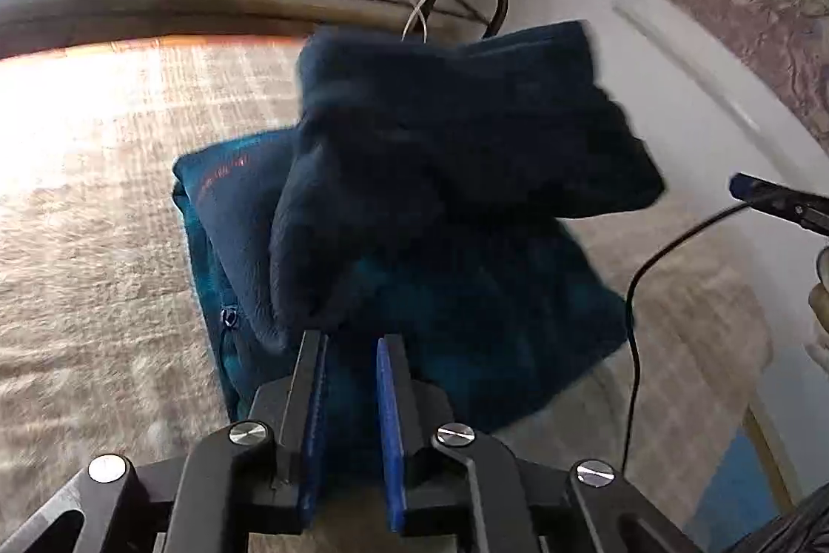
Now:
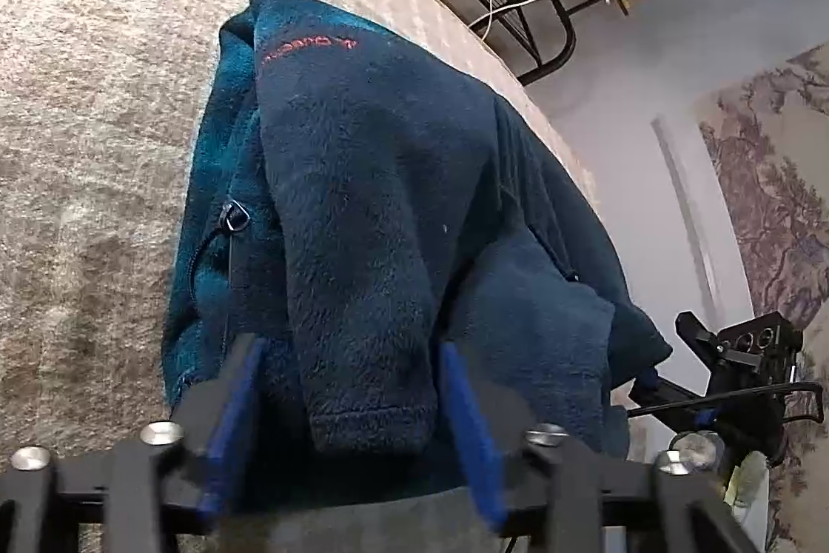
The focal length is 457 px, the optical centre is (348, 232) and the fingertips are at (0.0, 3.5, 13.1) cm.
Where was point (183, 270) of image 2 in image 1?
[219, 367]
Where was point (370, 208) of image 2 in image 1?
[294, 259]
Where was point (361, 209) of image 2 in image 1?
[288, 263]
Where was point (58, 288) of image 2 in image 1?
[148, 413]
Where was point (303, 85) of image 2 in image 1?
[221, 210]
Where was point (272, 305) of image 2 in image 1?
[271, 361]
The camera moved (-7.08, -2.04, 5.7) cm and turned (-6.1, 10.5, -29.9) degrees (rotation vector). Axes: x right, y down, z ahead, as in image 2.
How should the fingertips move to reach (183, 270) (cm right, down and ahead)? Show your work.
Match in image 1: (219, 367)
Lens distortion: too large to triangulate
Depth by eye ≈ 16.8 cm
Right of the camera ≈ -6.4 cm
Down from the camera ≈ 1.5 cm
Offset = (right, down, depth) − fingertips = (-6.4, 1.5, 16.8) − (0.0, 3.5, 13.1) = (-6.4, -2.0, 3.7) cm
Is that point where the fingertips would close? no
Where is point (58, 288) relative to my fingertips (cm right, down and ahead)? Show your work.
Match in image 1: (148, 413)
Lens distortion: too large to triangulate
Depth by eye ≈ 14.5 cm
Right of the camera ≈ -10.9 cm
Down from the camera ≈ 2.1 cm
Offset = (right, down, depth) − fingertips = (-10.9, 2.1, 14.5) − (0.0, 3.5, 13.1) = (-10.9, -1.4, 1.4) cm
Is that point where the fingertips would close? no
